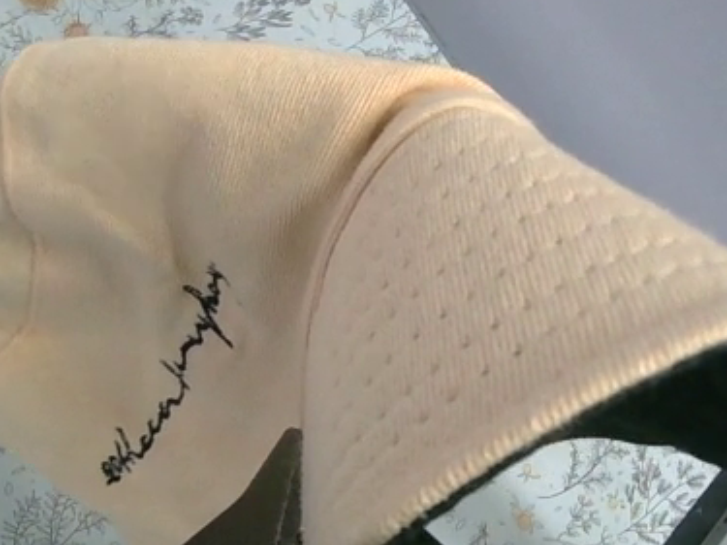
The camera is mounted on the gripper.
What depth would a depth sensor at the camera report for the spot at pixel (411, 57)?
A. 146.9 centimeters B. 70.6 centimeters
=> B
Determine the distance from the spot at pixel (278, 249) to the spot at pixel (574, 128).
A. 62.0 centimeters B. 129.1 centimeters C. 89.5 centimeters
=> A
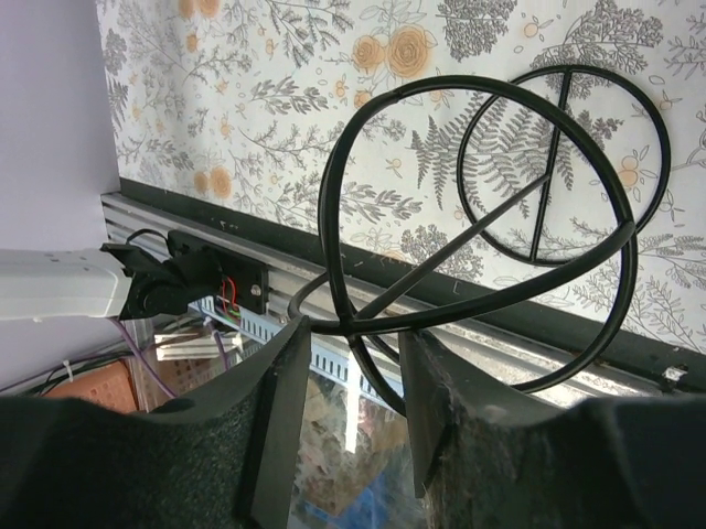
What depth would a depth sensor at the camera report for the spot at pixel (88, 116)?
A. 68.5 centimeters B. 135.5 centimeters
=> A
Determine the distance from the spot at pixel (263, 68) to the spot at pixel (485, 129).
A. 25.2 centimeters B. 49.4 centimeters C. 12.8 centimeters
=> A
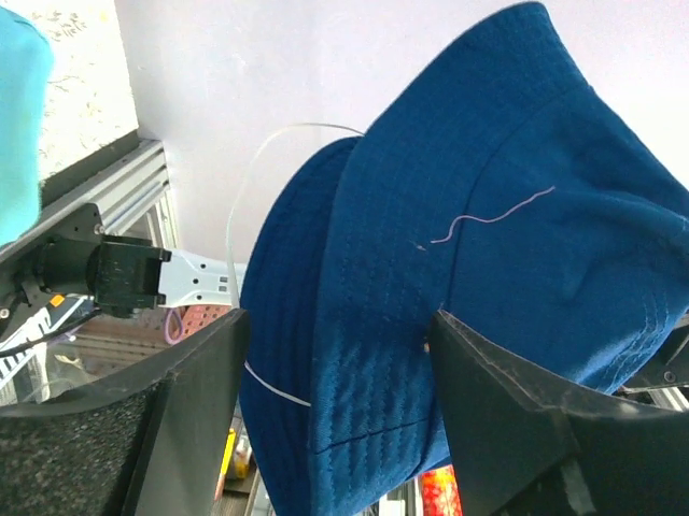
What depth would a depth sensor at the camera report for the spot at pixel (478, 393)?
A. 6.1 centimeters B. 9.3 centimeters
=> B
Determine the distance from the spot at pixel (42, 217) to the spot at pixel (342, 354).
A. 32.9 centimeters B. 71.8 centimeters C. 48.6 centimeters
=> C
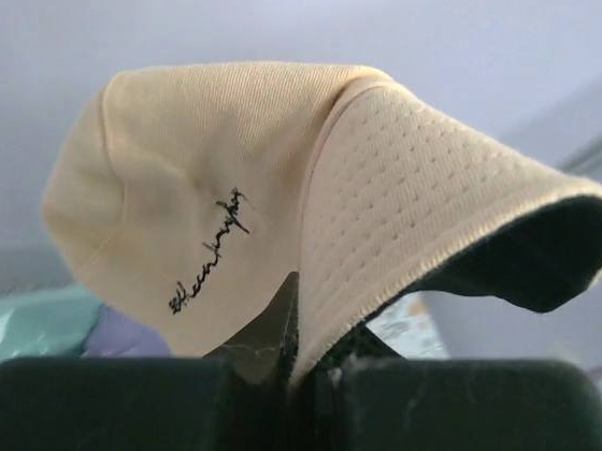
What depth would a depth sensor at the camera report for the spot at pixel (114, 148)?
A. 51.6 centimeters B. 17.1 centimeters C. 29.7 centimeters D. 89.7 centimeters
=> B
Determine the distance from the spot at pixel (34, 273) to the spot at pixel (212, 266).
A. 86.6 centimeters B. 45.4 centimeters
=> B
